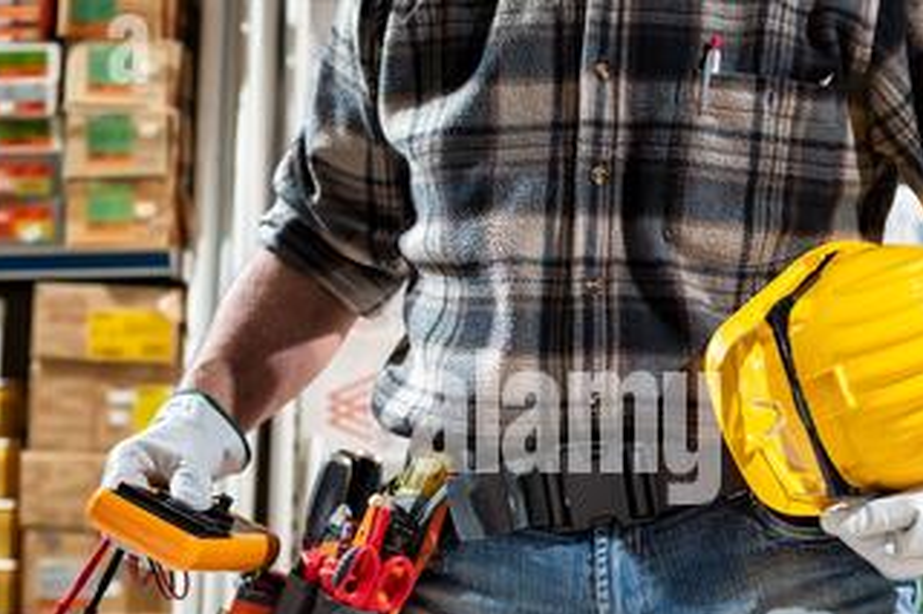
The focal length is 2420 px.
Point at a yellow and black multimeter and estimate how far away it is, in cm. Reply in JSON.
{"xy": [183, 531], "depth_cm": 189.0}
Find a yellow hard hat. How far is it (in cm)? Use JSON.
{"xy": [872, 373], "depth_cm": 177.3}
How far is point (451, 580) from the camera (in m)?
1.91
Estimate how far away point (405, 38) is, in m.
1.96
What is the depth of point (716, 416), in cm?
181.1
